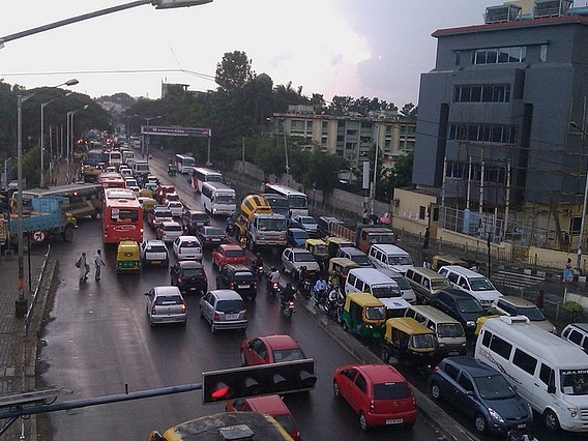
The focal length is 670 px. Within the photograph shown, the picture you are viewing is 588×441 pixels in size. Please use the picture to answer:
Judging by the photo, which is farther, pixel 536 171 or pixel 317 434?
pixel 536 171

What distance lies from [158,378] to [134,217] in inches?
746

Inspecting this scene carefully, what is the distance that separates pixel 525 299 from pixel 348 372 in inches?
472

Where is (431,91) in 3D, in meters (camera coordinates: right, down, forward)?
(10.17, -9.56, 49.46)

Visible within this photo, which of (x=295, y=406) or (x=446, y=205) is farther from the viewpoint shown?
(x=446, y=205)

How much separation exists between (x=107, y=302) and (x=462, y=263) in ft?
51.7

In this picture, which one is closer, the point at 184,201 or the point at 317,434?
the point at 317,434

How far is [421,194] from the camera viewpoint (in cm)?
4710

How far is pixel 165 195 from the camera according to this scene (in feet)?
177

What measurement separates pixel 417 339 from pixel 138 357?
7.81 metres

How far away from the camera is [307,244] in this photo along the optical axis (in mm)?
33743

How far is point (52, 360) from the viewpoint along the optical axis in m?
18.3

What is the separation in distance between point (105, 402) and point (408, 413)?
8412mm

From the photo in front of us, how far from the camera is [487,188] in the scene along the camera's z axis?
4324 centimetres

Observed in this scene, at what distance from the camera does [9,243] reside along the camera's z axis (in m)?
32.4

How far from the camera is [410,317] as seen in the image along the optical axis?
20.9 m

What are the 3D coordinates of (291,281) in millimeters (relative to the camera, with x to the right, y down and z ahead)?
(-115, 2718, 30020)

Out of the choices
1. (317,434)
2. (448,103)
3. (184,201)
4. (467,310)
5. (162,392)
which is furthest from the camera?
(184,201)

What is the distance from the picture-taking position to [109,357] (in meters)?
18.7

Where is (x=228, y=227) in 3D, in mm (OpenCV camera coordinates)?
(-4123, 423, 42030)

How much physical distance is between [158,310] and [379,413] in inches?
376

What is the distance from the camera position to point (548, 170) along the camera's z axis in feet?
131

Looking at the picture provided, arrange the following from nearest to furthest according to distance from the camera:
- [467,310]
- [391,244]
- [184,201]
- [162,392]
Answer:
1. [162,392]
2. [467,310]
3. [391,244]
4. [184,201]
